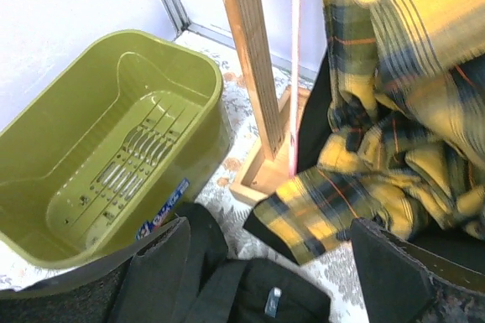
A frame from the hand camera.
Identify the one nearer the gripper fingertips: the small blue label at 271,306 or the yellow plaid shirt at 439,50.
the yellow plaid shirt
